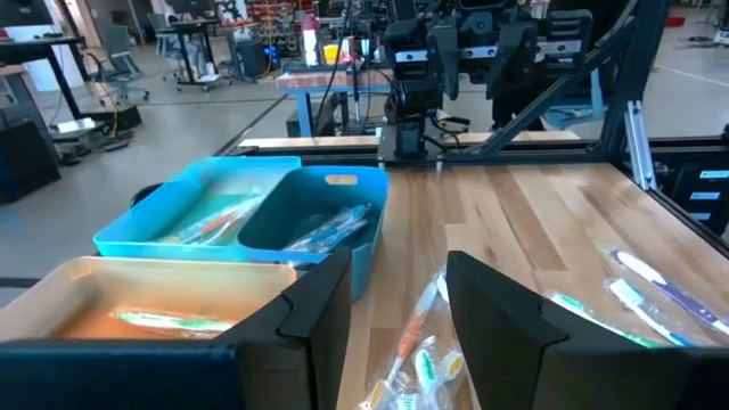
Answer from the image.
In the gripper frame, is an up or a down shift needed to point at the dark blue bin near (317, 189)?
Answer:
down
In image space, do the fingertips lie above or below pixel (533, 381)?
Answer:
above
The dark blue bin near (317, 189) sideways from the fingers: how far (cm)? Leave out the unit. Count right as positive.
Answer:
-8.4
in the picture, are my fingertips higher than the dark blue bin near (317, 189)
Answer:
no
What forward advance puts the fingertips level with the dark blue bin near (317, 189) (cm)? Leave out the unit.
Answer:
41.9
